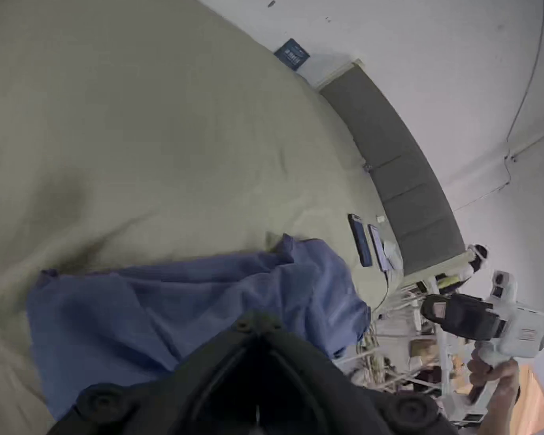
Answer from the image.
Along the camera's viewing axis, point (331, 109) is 107.1 cm out.
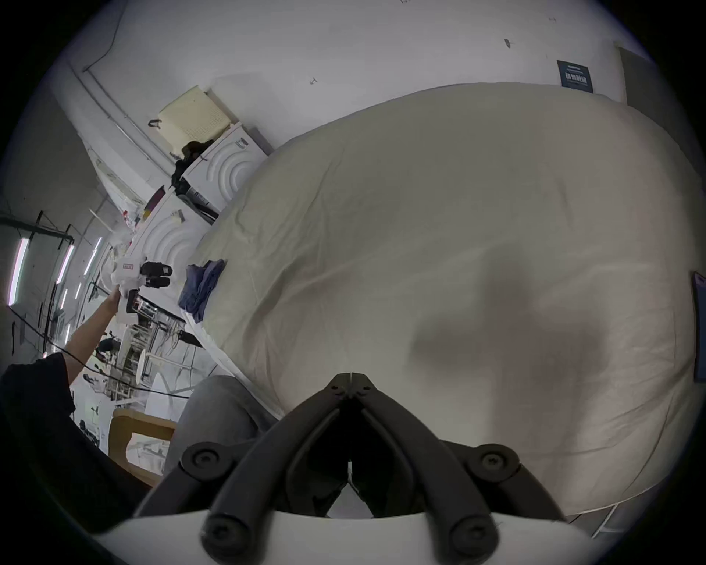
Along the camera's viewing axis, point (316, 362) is 23.3 cm out.
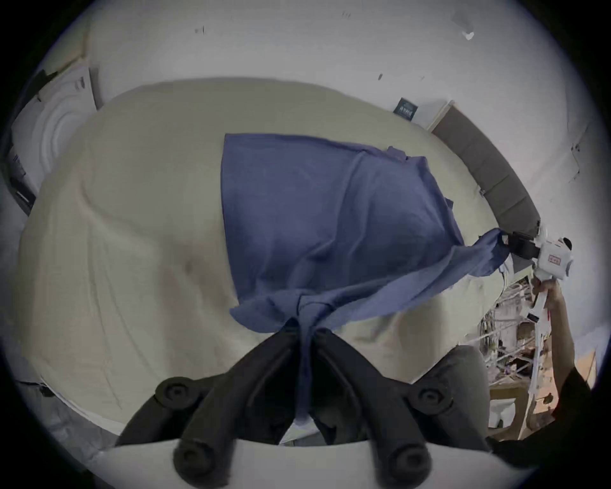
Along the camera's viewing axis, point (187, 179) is 24.5 cm out.
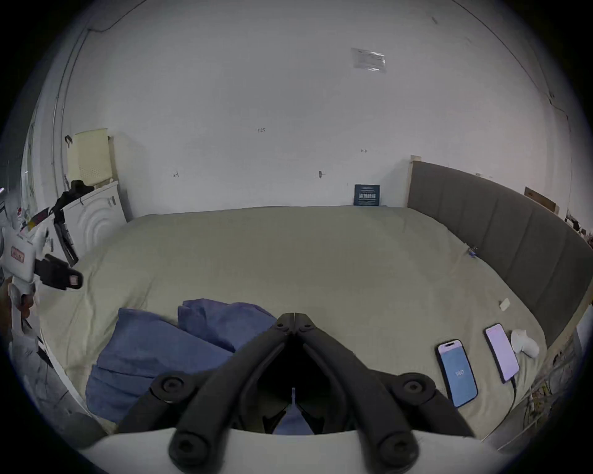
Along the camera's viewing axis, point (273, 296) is 40.4 cm out.
